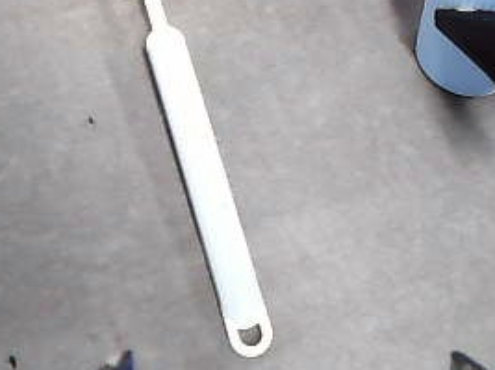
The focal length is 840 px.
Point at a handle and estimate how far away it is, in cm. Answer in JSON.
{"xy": [208, 189], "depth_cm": 39.4}
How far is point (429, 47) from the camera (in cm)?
44.8
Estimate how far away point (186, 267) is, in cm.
38.2
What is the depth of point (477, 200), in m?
0.442
